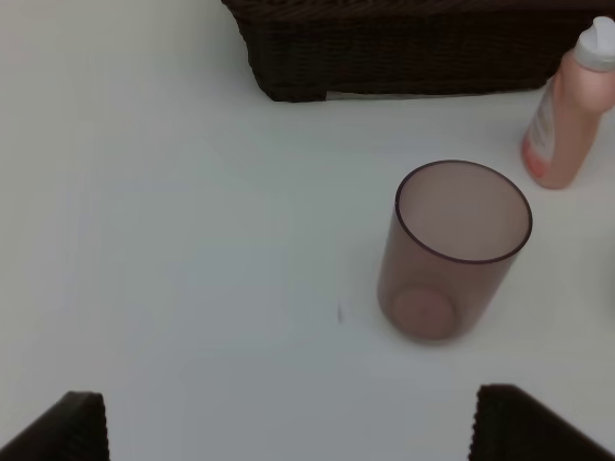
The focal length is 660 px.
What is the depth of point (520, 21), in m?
0.467
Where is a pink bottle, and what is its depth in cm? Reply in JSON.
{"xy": [579, 94], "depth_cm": 41.9}
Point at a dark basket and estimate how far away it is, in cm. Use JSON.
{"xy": [320, 37], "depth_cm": 46.8}
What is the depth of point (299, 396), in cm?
38.4
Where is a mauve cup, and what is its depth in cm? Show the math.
Pixel: (460, 228)
Edges: (394, 324), (490, 169)
Apparent size = sqrt((490 - 394)^2 + (324 - 169)^2) = 182 px
Real size: about 10.5 cm
Distance from the camera = focal length * real size / apparent size = 660 * 10.5 / 182 = 38.1 cm
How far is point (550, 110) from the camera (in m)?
0.446
